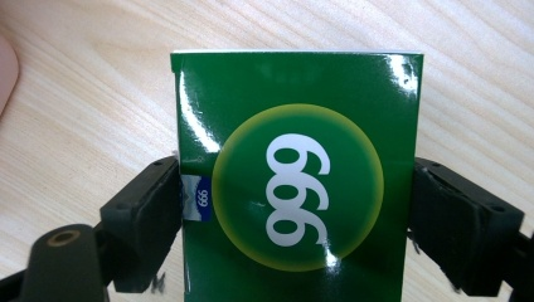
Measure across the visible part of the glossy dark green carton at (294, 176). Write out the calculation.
Real size: about 6.4 cm
Opposite edges: (184, 176), (411, 176)
Size in pixels = 411 - 184 = 227 px
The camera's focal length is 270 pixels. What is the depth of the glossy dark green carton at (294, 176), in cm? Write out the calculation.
Depth = focal length * real size / size in pixels = 270 * 6.4 / 227 = 7.6 cm
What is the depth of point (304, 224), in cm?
8.0
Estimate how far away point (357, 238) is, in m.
0.081
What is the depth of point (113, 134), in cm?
16.2
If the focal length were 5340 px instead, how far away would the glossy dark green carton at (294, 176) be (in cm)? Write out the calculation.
Depth = focal length * real size / size in pixels = 5340 * 6.4 / 227 = 150.6 cm
